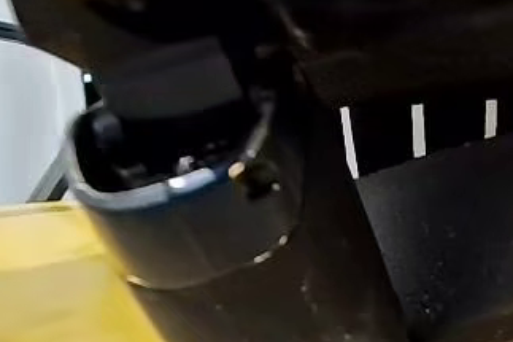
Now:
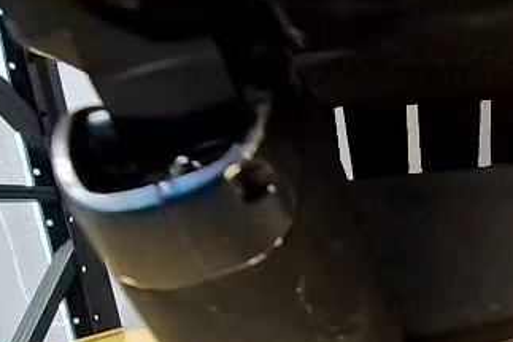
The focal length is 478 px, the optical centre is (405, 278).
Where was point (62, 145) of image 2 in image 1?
on the gripper
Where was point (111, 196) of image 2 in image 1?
on the gripper
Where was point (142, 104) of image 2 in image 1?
on the gripper
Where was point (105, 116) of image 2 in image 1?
on the gripper
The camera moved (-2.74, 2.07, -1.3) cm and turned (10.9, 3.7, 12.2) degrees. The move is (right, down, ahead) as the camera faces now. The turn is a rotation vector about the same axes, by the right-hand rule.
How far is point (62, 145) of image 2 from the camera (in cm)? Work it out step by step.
Match in image 1: it moves with the camera, so can't triangulate
Depth ≈ 6.3 cm
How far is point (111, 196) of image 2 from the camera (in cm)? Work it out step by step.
Match in image 1: it moves with the camera, so can't triangulate
Depth ≈ 5.5 cm
